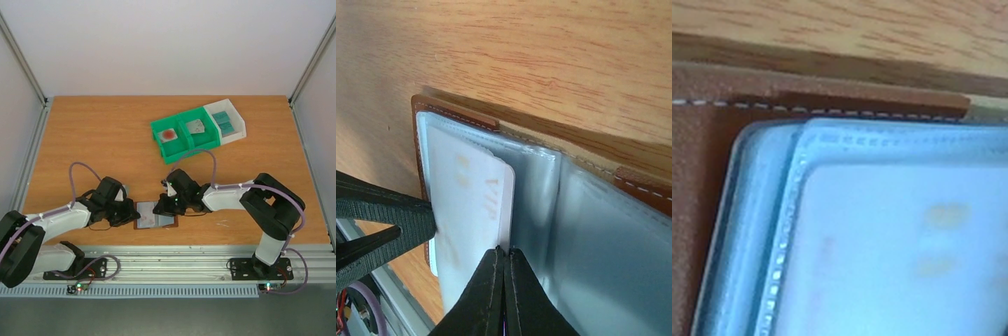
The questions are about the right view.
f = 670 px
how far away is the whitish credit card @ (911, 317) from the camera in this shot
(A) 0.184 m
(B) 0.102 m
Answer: B
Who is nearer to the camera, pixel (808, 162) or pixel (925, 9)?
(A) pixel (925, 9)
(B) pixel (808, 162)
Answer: B
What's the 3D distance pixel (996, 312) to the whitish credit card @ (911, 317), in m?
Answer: 0.022 m
